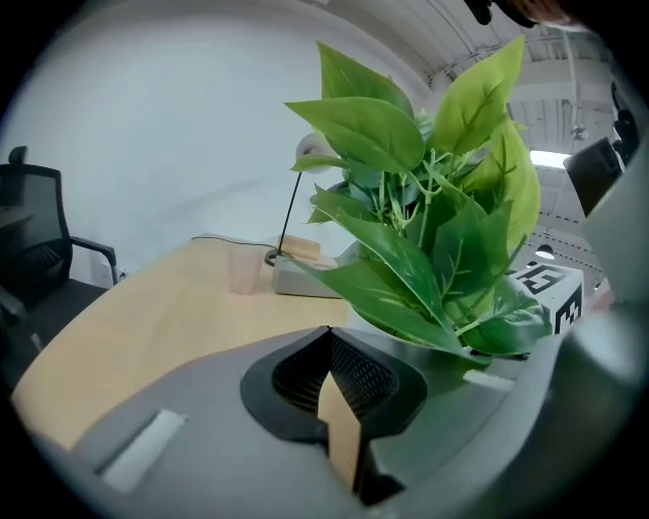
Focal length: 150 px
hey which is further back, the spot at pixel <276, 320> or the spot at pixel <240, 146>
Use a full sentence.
Of the spot at pixel <276, 320> and the spot at pixel <240, 146>, the one with the larger depth is the spot at pixel <240, 146>.

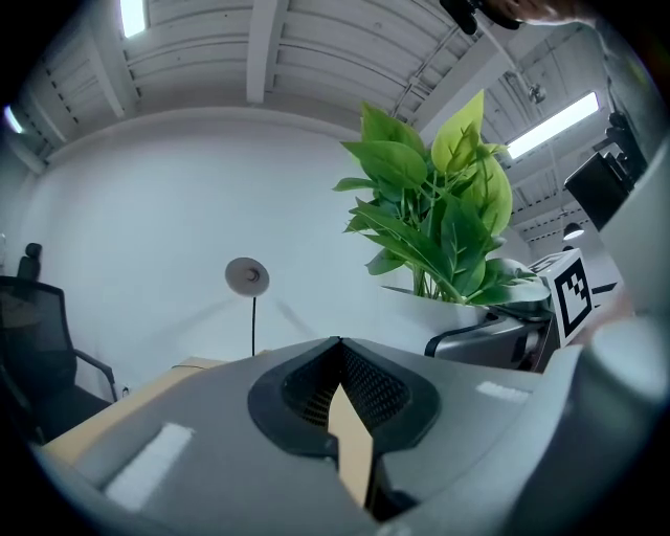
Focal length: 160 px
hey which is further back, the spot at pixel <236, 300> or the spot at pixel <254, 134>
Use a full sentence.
Of the spot at pixel <236, 300> and the spot at pixel <254, 134>, the one with the larger depth is the spot at pixel <254, 134>.

